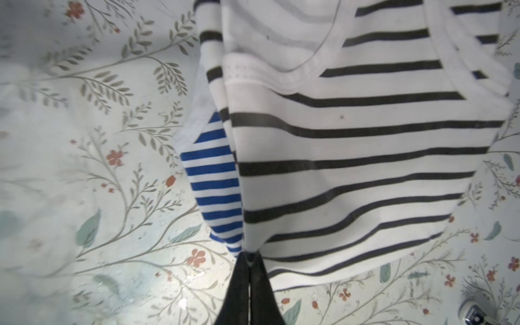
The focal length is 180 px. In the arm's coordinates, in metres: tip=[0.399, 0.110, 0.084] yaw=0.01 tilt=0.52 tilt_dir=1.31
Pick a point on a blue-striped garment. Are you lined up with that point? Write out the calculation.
Blue-striped garment: pixel (211, 174)
Spot straight below the gripper: (241, 221)
Gap right in the picture ≈ -0.024 m
Gap up in the picture ≈ 0.042 m
Picture right, in the arm's axes = (cos(yaw), sin(yaw)) = (cos(0.01), sin(0.01)) = (1.000, 0.010)
Picture up, in the arm's axes = (-sin(yaw), cos(yaw)) = (-0.010, 1.000)
Move = gap right · picture right + gap up · picture up = -0.024 · (1.000, 0.010) + 0.042 · (-0.010, 1.000) = (-0.024, 0.042) m
New position = tip + move = (0.399, 0.110) + (-0.024, 0.042) = (0.375, 0.152) m
Distance to move = √((-0.024)² + 0.042²) = 0.048 m
Lined up (within 0.02 m)? 0.048 ≥ 0.02, so no
